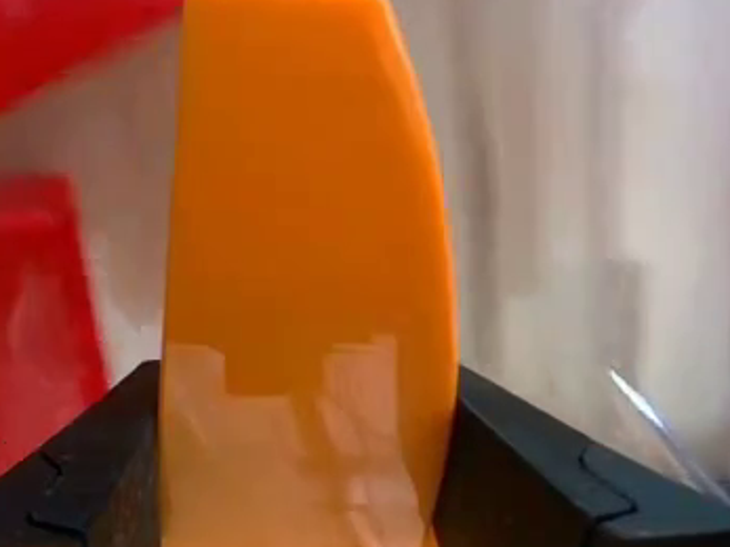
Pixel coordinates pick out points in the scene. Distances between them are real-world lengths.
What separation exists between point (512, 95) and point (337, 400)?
111 millimetres

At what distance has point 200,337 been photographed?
0.264 ft

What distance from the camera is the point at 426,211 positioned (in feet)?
0.275

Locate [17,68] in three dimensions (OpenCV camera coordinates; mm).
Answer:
(-57, -34, 105)

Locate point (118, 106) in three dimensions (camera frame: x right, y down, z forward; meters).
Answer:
(-0.051, -0.035, 0.137)

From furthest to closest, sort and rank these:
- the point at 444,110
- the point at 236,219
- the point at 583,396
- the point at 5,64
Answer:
the point at 583,396 → the point at 444,110 → the point at 5,64 → the point at 236,219

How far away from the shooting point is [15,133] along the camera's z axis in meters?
0.130

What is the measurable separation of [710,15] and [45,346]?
173mm

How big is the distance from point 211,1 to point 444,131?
0.101 m

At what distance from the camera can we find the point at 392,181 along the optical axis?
82 mm

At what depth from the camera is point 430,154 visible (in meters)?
0.084

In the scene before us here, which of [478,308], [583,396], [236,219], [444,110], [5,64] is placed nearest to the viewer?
[236,219]

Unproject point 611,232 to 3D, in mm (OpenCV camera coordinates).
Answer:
(65, -11, 199)

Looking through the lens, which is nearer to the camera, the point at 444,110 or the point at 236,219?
the point at 236,219

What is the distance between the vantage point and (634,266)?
206mm

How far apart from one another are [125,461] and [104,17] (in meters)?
0.075

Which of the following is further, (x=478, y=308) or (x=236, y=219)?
(x=478, y=308)

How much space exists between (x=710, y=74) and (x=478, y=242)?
72mm

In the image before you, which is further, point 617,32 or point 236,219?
point 617,32

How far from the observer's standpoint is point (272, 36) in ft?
0.250

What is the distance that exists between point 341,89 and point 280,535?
0.057 m

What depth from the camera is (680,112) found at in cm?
19.2

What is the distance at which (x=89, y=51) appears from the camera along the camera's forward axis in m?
0.109
